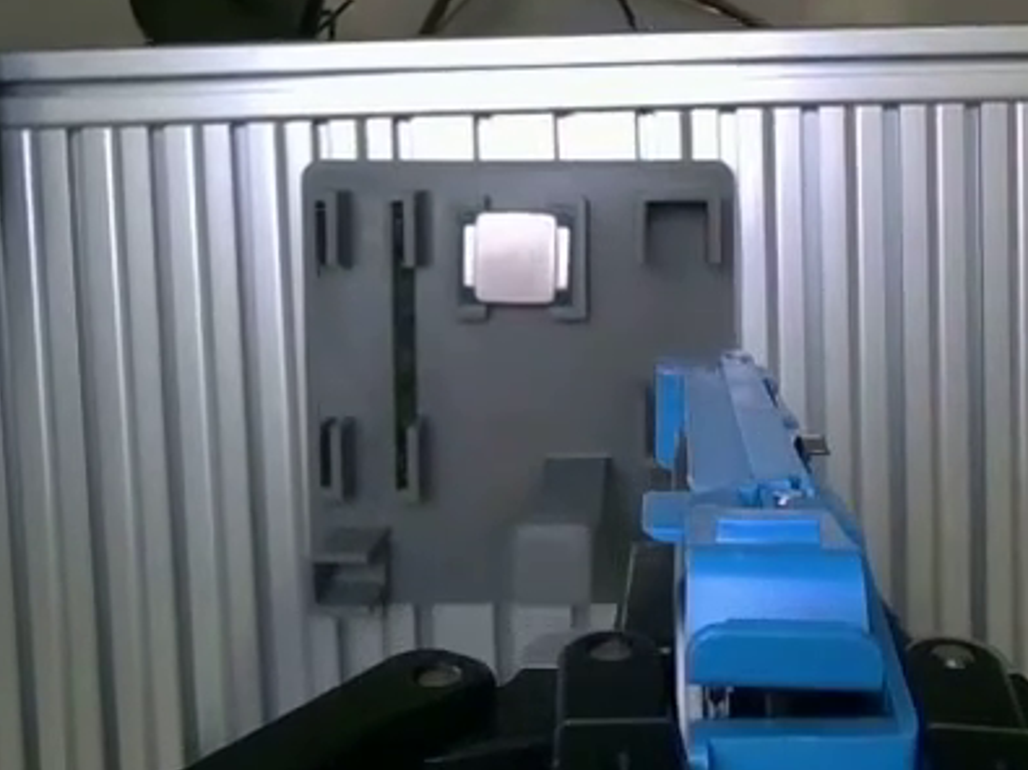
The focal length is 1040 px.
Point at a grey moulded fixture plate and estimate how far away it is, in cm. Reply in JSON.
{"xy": [514, 409], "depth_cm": 49.2}
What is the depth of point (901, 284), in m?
0.510
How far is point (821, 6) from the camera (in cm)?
130.9
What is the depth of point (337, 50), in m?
0.500
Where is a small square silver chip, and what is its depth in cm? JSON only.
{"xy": [514, 258], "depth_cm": 48.2}
